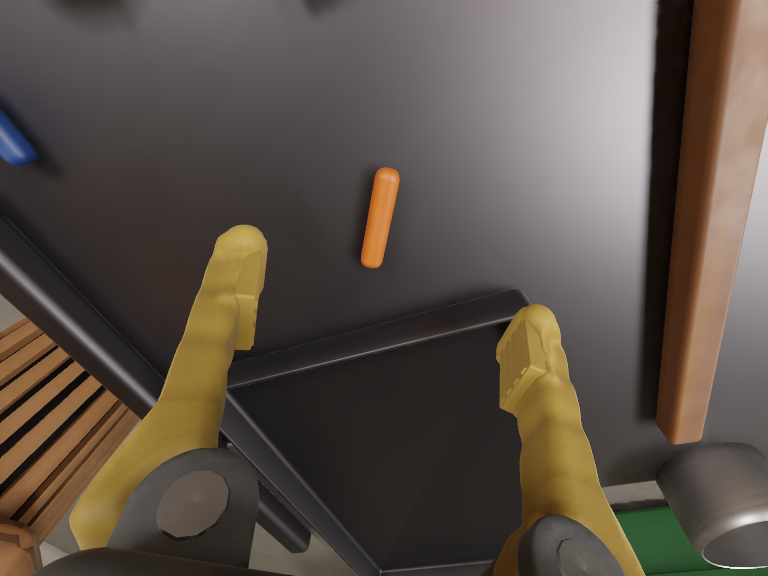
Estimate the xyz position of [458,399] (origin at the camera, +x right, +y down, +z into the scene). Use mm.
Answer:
(83, 124, 364)

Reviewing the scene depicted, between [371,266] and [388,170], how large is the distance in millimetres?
76

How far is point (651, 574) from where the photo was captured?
5.455ft

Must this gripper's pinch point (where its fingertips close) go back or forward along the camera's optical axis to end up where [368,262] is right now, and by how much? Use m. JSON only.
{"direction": "forward", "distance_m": 0.129}

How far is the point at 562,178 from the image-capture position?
242 mm

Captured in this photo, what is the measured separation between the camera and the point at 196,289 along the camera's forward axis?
30.7 centimetres

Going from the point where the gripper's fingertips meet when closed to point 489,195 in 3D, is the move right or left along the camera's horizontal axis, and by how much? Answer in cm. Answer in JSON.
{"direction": "right", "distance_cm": 7.8}

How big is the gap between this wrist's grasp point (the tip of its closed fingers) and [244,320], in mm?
59

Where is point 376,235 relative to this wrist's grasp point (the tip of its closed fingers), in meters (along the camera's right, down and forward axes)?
(-0.009, -0.043, 0.117)

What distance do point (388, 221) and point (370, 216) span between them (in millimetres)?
14

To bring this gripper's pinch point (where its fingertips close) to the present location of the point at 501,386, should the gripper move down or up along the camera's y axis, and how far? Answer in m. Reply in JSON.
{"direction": "down", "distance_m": 0.033}

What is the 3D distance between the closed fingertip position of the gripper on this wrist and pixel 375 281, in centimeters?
16.0

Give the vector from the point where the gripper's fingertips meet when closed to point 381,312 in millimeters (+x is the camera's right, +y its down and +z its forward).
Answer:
(-5, 21, 177)

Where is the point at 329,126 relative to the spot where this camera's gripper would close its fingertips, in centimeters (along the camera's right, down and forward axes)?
(-4.1, -11.6, 9.5)

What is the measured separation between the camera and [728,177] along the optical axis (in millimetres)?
209

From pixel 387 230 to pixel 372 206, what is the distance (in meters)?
0.022

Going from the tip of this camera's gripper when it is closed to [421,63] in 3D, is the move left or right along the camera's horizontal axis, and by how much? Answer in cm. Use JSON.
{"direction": "right", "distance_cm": 2.1}

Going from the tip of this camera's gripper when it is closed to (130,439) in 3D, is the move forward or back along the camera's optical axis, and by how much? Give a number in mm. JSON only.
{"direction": "back", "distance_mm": 81}

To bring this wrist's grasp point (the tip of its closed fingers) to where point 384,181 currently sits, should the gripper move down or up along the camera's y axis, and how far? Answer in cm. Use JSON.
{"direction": "up", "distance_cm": 7.8}

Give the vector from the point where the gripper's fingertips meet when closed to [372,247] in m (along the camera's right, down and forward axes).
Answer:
(-0.012, -0.035, 0.122)
